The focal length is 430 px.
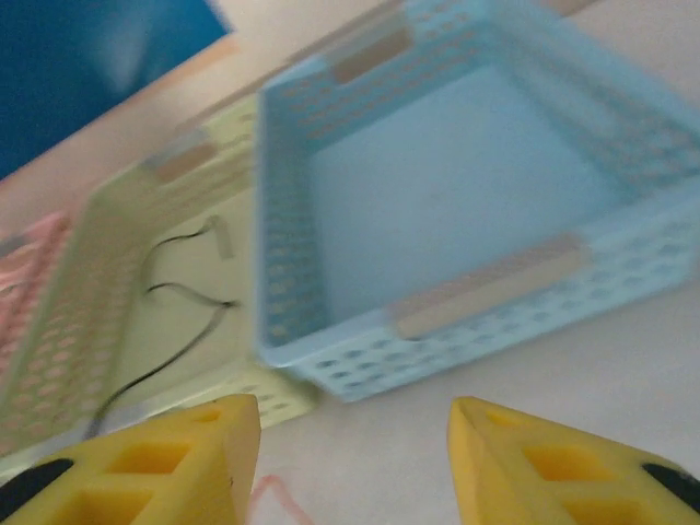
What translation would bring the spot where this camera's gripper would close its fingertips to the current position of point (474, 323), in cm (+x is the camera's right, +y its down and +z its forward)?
(5.7, -0.6, 10.5)

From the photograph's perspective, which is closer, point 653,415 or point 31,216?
point 653,415

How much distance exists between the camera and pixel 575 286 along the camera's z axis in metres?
0.188

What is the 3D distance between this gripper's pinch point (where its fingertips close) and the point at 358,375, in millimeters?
132

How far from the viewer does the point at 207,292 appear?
1.248 feet

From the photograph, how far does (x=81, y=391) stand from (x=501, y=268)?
0.331 meters

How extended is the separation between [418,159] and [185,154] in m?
0.229

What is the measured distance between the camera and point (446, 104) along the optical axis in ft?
1.244

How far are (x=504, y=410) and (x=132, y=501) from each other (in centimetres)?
6.5

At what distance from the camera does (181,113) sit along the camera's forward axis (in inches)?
17.07

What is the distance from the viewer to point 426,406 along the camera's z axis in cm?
23.3

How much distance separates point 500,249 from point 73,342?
0.335 meters

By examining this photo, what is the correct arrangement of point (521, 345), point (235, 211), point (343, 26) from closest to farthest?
point (521, 345) → point (343, 26) → point (235, 211)

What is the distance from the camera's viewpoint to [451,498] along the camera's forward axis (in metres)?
0.201

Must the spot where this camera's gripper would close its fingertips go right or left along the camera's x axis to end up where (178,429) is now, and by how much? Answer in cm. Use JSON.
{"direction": "left", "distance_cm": 3.1}

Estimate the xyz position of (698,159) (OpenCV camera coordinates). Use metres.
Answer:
(0.136, -0.040, 0.165)

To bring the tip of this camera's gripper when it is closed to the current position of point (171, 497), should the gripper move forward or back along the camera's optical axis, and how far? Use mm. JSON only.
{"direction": "back", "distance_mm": 37}

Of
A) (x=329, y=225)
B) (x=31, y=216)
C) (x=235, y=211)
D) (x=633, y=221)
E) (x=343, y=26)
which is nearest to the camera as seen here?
(x=633, y=221)

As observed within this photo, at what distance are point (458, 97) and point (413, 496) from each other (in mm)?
316

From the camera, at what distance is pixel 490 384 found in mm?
224

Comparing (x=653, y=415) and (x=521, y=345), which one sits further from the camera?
(x=521, y=345)

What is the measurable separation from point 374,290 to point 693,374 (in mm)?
173

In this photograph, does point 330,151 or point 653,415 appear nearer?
point 653,415

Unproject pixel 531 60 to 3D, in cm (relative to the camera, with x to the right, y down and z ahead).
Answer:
(12.6, -13.9, 29.3)

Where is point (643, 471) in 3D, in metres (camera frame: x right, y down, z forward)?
(0.043, 0.031, 0.062)

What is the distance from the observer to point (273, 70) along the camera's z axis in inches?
16.41

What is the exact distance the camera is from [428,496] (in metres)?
0.206
